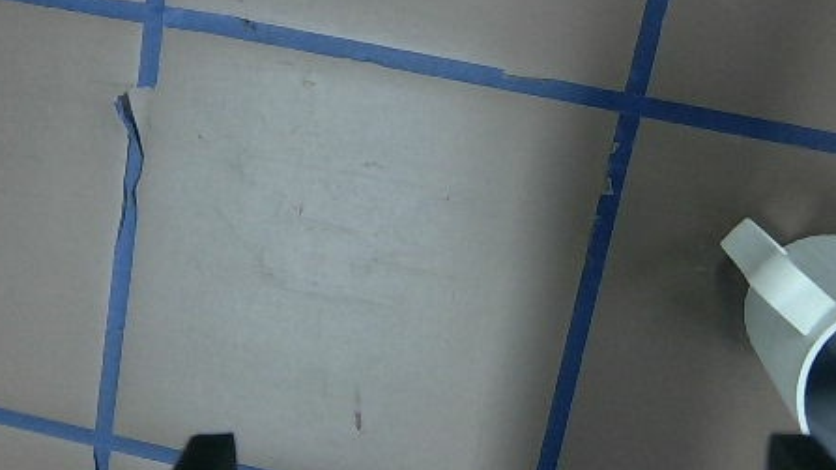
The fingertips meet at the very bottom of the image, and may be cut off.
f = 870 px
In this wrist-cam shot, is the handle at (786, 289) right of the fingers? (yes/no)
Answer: Yes
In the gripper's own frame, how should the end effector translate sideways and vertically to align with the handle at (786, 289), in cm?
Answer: right by 13.0, then down by 2.2
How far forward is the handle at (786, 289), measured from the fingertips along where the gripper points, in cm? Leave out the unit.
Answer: 18.6
